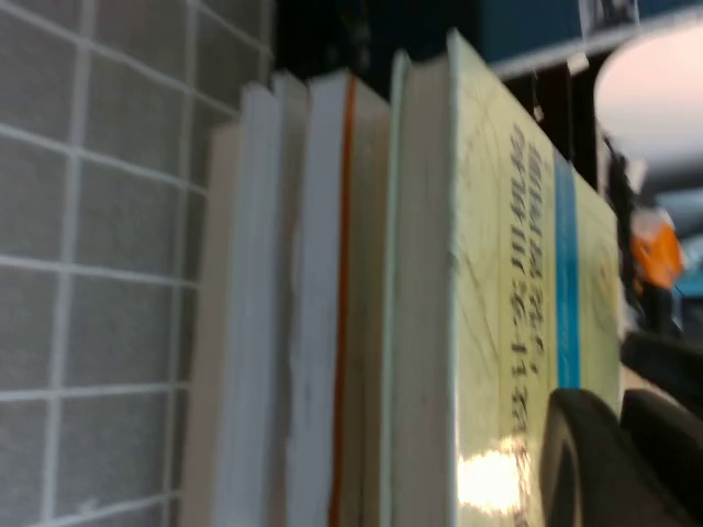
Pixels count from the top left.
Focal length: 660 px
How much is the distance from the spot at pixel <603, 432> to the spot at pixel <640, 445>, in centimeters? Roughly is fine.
1 centimeter
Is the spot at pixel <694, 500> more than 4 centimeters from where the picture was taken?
yes
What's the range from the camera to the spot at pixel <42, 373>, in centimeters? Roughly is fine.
21 centimeters
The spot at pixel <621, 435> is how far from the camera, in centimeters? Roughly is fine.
9 centimeters
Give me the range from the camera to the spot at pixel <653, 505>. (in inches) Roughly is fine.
3 inches
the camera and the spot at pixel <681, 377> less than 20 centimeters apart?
no
